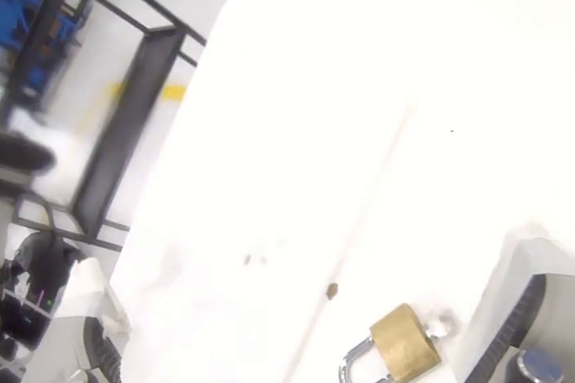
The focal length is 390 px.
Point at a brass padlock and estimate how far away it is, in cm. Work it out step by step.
Position in the image: (406, 346)
Endpoints: (375, 323), (415, 379)
Size in the image = sqrt((415 - 375)^2 + (379 - 323)^2) = 69 px
Physical size: about 4.5 cm
Depth = focal length * physical size / size in the image = 390 * 4.5 / 69 = 25.4 cm
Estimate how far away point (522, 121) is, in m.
0.258
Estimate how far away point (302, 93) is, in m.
0.418
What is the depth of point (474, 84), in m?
0.289
